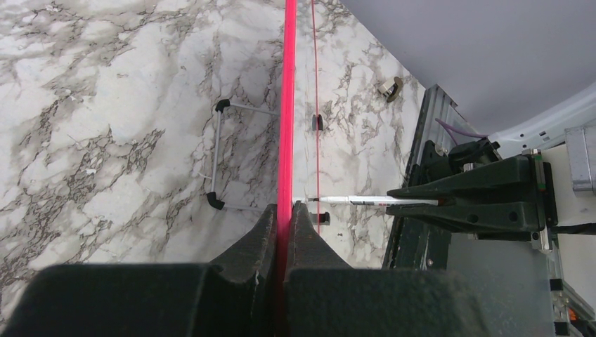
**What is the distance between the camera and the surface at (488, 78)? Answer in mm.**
The camera is 746 millimeters from the surface at (488, 78).

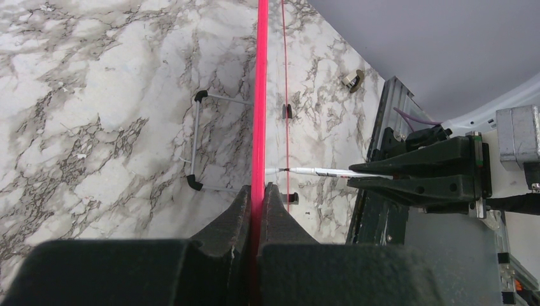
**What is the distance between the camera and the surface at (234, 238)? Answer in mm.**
The camera is 77 millimeters from the surface at (234, 238).

